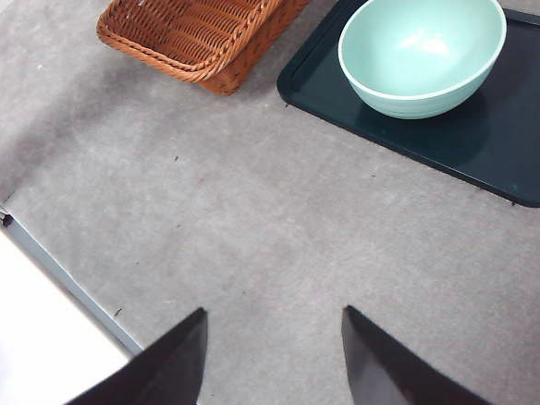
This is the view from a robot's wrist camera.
Left or right: which direction should I push the tray at (497, 142) to widen its gap from the photo's centre line?

right

Would a gripper starting at the right edge of the image have less or more risk of hitting the tray at (497, 142) than one at the left edge?

more

Would it be wrong to say the part of the teal bowl at (416, 57) is in the right half of the picture?

no

